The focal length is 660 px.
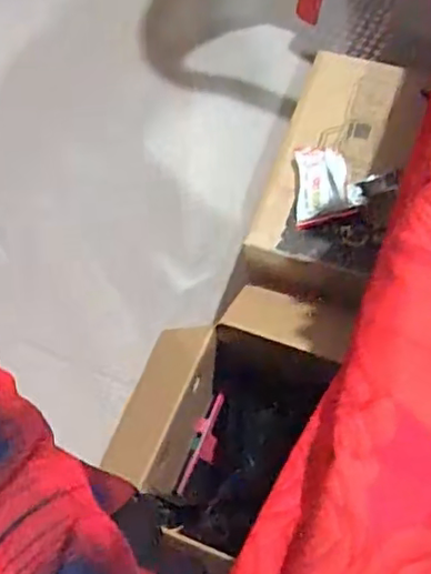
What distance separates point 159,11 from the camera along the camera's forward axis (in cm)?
143.7

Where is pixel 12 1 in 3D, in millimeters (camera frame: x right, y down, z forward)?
(-430, -604, 1457)

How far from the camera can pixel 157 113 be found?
1.383 meters

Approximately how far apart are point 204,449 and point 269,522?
438 millimetres

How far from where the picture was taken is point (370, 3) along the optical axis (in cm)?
133.0

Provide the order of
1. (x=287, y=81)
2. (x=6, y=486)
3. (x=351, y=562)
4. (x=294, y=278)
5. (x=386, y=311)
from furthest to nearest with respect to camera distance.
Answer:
(x=287, y=81)
(x=294, y=278)
(x=386, y=311)
(x=351, y=562)
(x=6, y=486)

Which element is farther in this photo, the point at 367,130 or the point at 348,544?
the point at 367,130

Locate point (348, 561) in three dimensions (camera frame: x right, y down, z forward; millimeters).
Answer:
(67, 139, 329)

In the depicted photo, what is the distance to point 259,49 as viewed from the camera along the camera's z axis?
4.367 ft

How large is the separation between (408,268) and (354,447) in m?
0.121

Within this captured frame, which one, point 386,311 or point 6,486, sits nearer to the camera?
point 6,486

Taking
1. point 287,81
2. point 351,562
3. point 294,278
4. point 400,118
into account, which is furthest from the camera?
point 287,81

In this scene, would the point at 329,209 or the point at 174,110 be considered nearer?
the point at 329,209

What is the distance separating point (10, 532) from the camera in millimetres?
240

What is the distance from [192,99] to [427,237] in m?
0.946

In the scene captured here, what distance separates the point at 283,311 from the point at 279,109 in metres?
0.530

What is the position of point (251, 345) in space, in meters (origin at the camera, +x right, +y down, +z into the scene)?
(0.046, 0.075, 0.842)

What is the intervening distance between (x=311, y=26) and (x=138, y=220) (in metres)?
0.512

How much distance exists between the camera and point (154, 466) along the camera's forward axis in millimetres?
742

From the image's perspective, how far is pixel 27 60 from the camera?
154.0 centimetres

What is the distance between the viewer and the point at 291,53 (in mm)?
1332

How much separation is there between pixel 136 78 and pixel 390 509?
1.205 m

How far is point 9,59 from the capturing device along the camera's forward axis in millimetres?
1535
